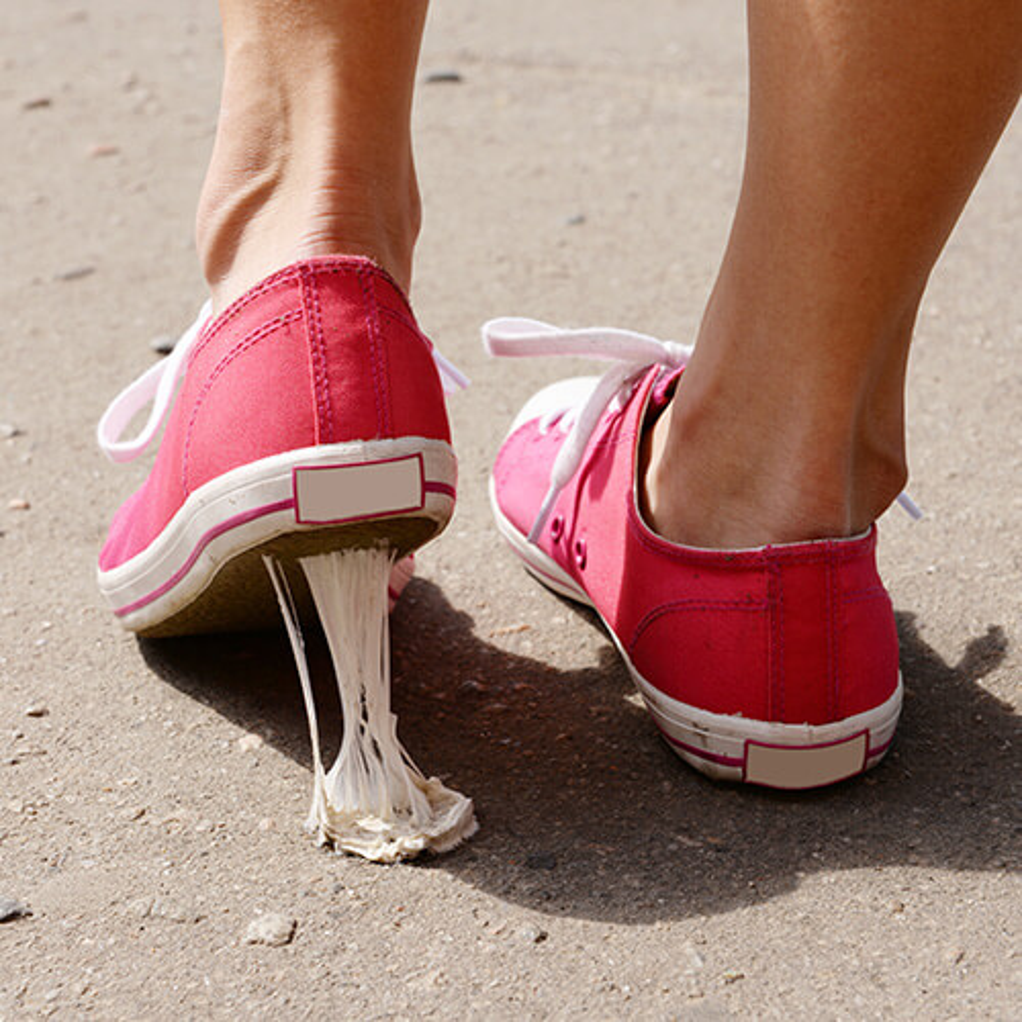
Query: Quick one: depth of the white rubber sole at column 736, row 734, in centimeters? No need to be exact. Spell it out.
Result: sixty-nine centimetres
